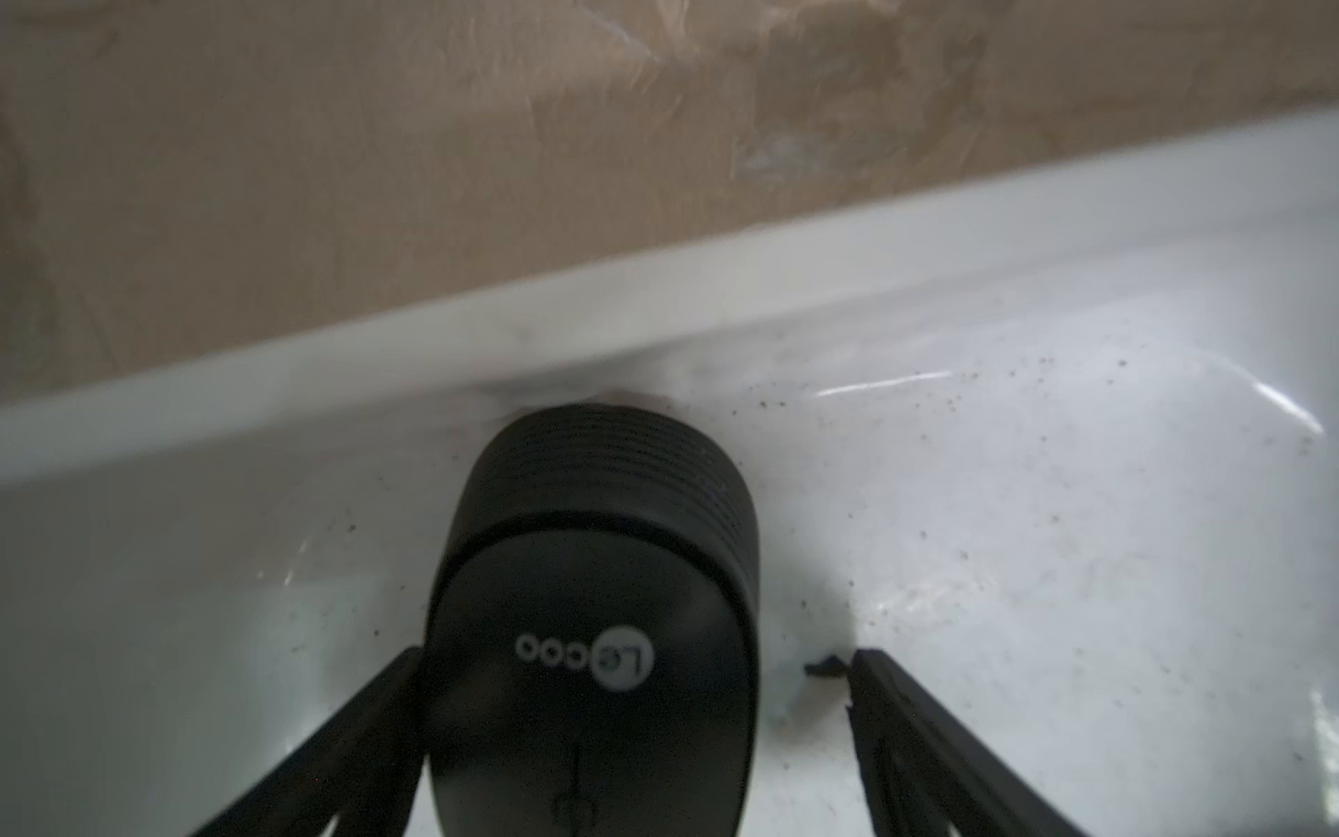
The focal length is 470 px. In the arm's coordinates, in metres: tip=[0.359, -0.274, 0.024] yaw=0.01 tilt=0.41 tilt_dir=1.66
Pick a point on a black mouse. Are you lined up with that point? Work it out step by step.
Black mouse: at (593, 646)
Spot straight below the gripper: (650, 671)
Offset right in the image ≈ -0.009 m
Offset up in the image ≈ 0.017 m
Image right, in the arm's axes = (cos(yaw), sin(yaw)) = (cos(0.01), sin(0.01)) = (1.000, 0.010)
Image up, in the arm's axes = (-sin(yaw), cos(yaw)) = (-0.010, 1.000)
Move = offset right * image right + offset up * image up = -0.009 * (1.000, 0.010) + 0.017 * (-0.010, 1.000) = (-0.009, 0.017) m
New position = tip + move = (0.359, -0.274) + (-0.009, 0.017) = (0.350, -0.257) m
Length of the move = sqrt((-0.009)^2 + 0.017^2) = 0.019 m
Lined up (within 0.02 m)? 0.019 < 0.02, so yes
